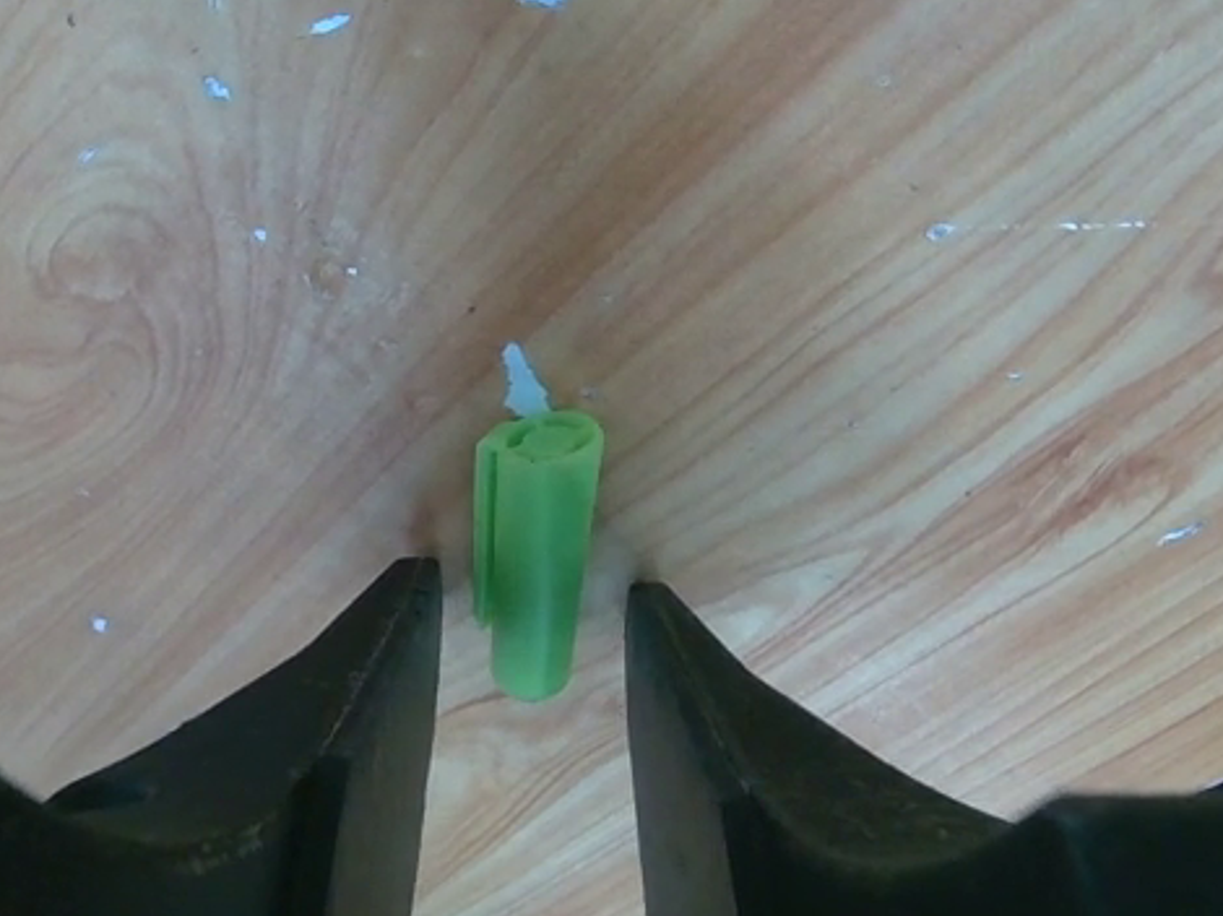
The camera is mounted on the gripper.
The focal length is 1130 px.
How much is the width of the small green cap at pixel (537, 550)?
Best guess: 1.4 cm.
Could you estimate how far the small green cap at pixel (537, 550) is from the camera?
Approximately 13.7 cm.
